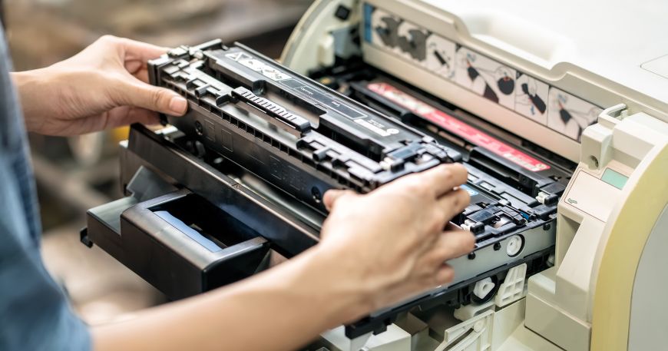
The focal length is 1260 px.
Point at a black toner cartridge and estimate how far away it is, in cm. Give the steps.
Position in the image: (289, 124)
Edges: (149, 68), (455, 160)
Size in the image = √((455 - 149)² + (160 - 68)²) = 320 px
Physical size ≈ 31.3 cm
Distance = focal length · physical size / size in the image = 1260 · 31.3 / 320 = 123.2 cm
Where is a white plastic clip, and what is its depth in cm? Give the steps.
Position in the image: (511, 286)
Edges: (500, 306), (525, 263)
Size in the image = √((525 - 500)² + (306 - 263)²) = 50 px
Physical size ≈ 4.9 cm
Distance = focal length · physical size / size in the image = 1260 · 4.9 / 50 = 123.5 cm
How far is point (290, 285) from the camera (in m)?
1.018
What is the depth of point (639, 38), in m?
1.365
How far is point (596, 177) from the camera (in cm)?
122.7
